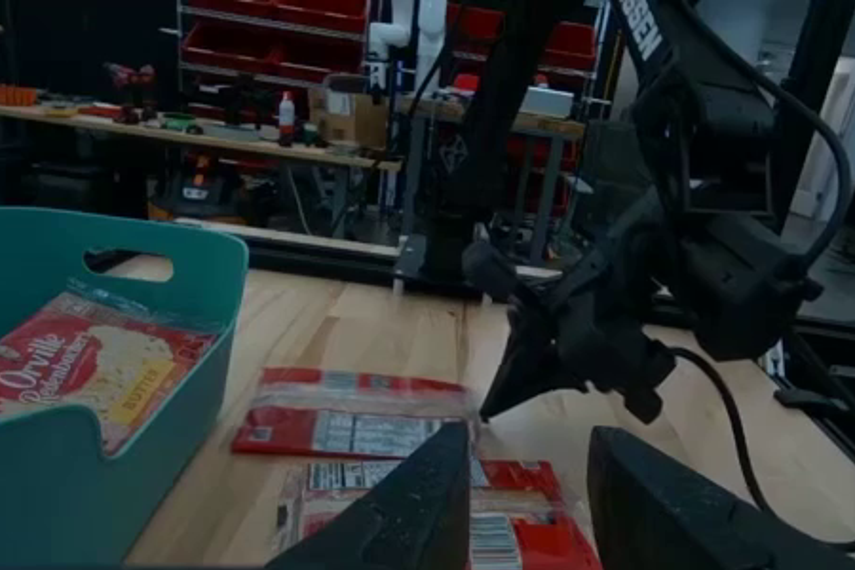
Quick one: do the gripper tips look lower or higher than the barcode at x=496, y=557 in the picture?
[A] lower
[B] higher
[B]
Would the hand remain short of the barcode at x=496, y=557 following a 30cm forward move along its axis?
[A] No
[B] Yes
[A]
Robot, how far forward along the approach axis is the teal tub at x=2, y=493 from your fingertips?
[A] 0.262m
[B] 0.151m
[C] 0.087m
[C]
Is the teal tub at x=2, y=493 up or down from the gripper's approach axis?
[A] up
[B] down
[B]
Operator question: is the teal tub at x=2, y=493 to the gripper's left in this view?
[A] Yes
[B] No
[A]
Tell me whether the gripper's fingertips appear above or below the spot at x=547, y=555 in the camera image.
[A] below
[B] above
[B]
